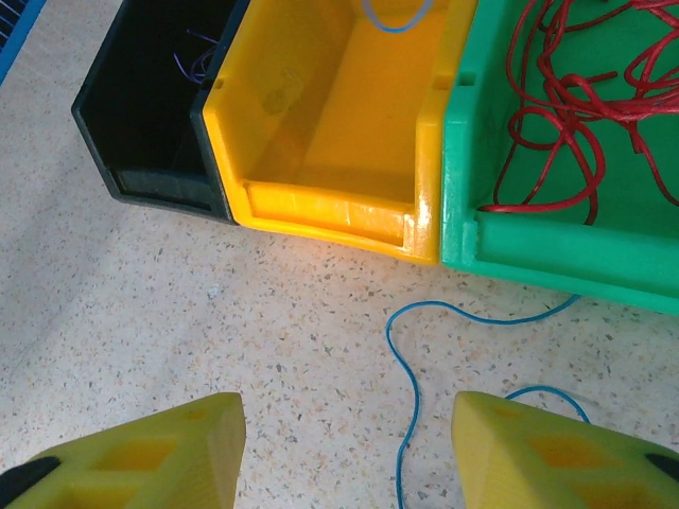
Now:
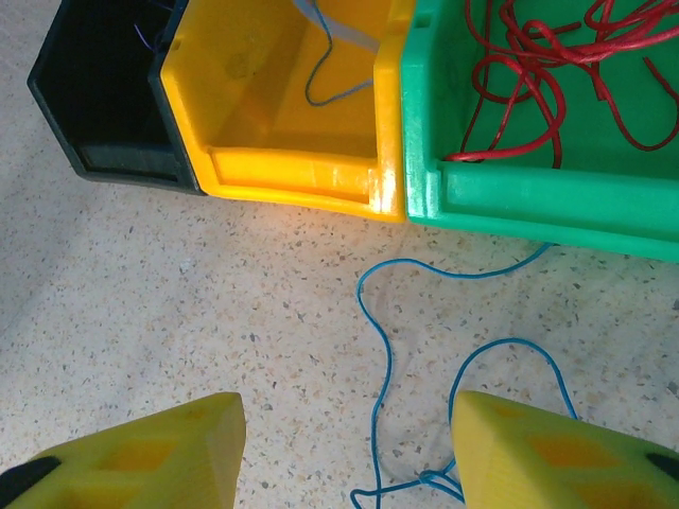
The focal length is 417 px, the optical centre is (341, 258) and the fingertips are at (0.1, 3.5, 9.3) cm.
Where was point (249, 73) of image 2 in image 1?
[285, 108]
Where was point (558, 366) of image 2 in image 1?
[589, 418]
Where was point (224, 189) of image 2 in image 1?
[257, 221]
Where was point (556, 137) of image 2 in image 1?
[593, 194]
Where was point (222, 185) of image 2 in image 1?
[255, 217]
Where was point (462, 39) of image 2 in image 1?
[500, 89]
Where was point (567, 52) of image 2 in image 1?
[606, 108]
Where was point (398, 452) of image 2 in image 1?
[423, 494]
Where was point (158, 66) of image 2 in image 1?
[201, 103]
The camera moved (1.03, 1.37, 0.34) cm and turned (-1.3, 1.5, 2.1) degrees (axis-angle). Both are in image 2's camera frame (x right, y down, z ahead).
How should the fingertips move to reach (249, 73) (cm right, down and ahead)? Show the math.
Same point in image 1: (285, 108)
Lens distortion: small
With the camera's turn undone = (285, 108) rotated by (1.3, -1.5, -2.1) degrees = (268, 99)
Shift in y = 99 - 73 = 26 px
Pixels from centre = 99 - 258 = -159 px
Depth = (focal length * move down - pixels from centre * move ahead) / shift = (417 * 1.37 - (-159) * 0.34) / 26 = (571.29 - (-54.06)) / 26 = 625.35 / 26 = 24.1 cm
Right of the camera ≈ -5.3 cm
Down from the camera ≈ -10.8 cm
From the fingertips = (right, down, depth) - fingertips = (-5.3, -10.8, 24.1) - (0.1, 3.5, 9.3) = (-5.4, -14.3, 14.8) cm
Would the fingertips close on that exact spot? no
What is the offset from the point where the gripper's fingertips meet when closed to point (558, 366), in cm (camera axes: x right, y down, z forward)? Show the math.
Same point in image 1: (589, 418)
Lens distortion: small
With the camera's turn undone = (589, 418) rotated by (1.3, -1.5, -2.1) degrees = (578, 396)
Shift in y = 396 - 366 = 30 px
Pixels from centre = 396 - 258 = 138 px
Depth = (focal length * move down - pixels from centre * move ahead) / shift = (417 * 1.37 - 138 * 0.34) / 30 = (571.29 - 46.92) / 30 = 524.37 / 30 = 17.5 cm
Right of the camera = (x - centre x) * depth / focal length = (558 - 341) * 17.5 / 417 = 9.1 cm
Down from the camera = (y - centre y) * depth / focal length = (366 - 258) * 17.5 / 417 = 4.5 cm
From the fingertips = (right, down, depth) - fingertips = (9.1, 4.5, 17.5) - (0.1, 3.5, 9.3) = (9.0, 1.0, 8.2) cm
Would the fingertips close on that exact spot? no
